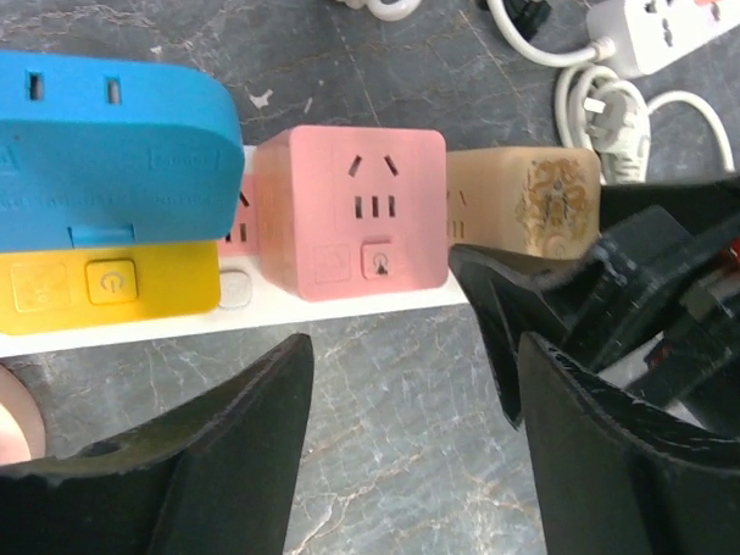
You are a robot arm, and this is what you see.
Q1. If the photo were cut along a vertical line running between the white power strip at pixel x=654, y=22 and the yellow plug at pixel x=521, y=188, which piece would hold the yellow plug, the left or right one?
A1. Left.

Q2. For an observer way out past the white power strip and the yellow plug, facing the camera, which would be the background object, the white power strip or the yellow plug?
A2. The yellow plug.

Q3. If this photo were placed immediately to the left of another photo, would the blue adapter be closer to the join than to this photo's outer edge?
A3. No.

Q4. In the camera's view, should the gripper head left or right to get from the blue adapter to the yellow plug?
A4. Right.

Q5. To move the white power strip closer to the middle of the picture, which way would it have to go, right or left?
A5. Left.

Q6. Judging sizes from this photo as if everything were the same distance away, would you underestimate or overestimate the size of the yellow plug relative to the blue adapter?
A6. Underestimate.

